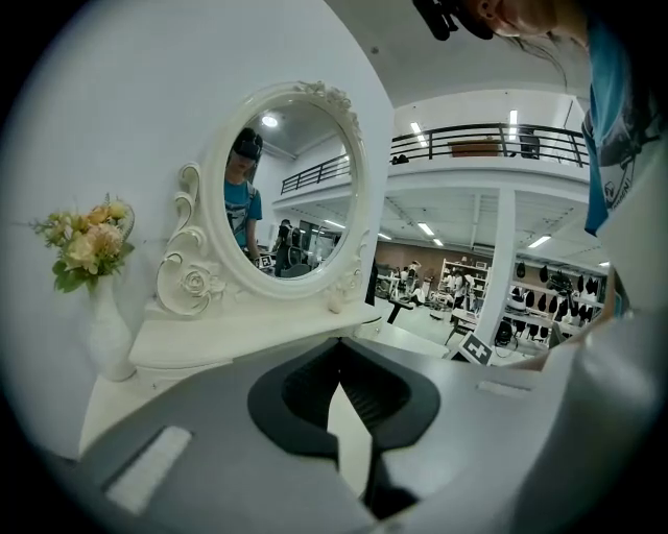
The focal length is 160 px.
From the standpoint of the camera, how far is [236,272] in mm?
320

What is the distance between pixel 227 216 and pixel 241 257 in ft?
0.315

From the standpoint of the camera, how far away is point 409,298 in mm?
5005

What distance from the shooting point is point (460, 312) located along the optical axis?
8.648 ft

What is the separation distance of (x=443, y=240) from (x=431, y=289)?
1760mm

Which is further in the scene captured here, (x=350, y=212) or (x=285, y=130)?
(x=350, y=212)

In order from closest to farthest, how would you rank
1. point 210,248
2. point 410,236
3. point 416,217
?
point 210,248, point 416,217, point 410,236

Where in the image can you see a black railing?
[491, 141]

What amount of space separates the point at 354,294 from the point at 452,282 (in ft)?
17.869

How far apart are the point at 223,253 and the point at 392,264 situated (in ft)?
17.162

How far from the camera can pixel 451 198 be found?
2.437 m

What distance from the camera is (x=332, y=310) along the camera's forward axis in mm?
533

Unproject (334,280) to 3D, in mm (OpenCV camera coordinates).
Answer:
(-6, 56, 555)

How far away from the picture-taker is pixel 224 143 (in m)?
0.243

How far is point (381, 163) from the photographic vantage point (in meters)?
0.686

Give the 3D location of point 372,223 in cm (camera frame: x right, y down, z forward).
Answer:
(16.4, -18.7, 70.1)

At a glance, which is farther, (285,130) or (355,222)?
(355,222)

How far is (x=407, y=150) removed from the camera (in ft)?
8.405

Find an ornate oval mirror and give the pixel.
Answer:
(296, 188)
